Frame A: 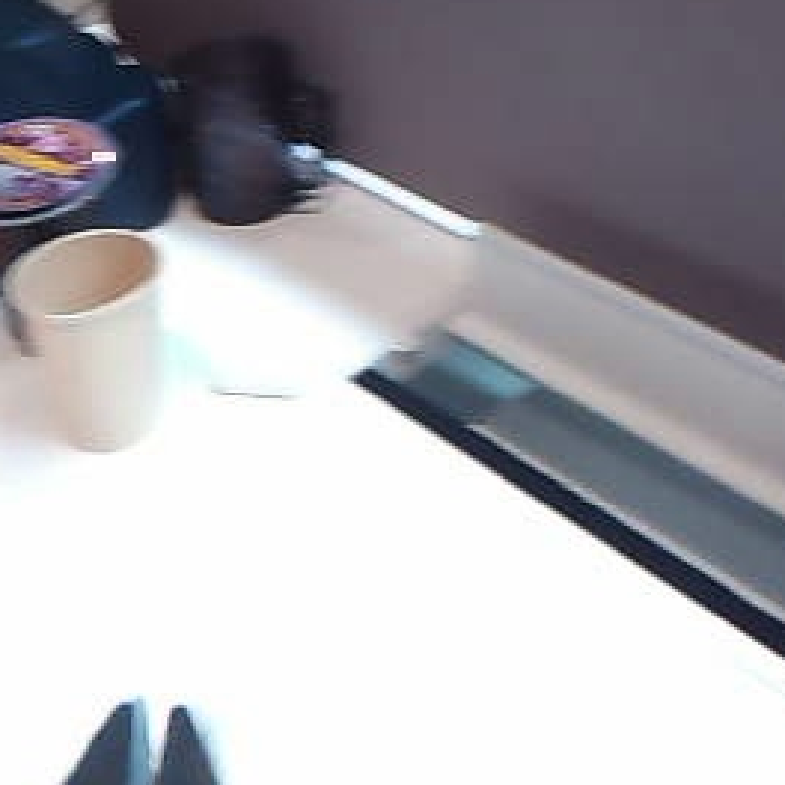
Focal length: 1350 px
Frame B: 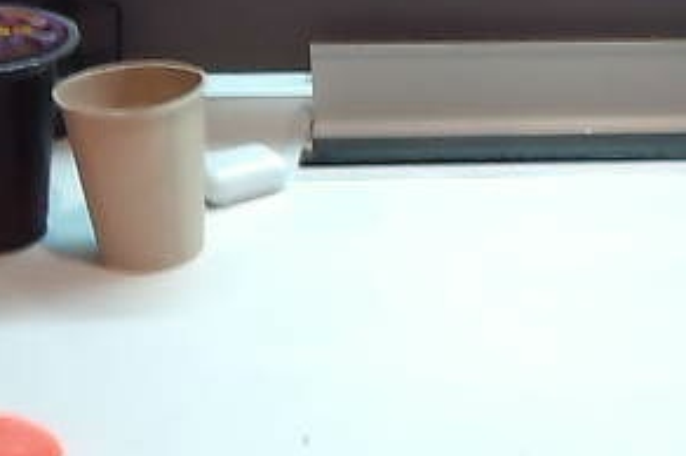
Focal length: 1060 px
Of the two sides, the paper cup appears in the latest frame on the left.
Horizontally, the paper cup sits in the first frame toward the left.
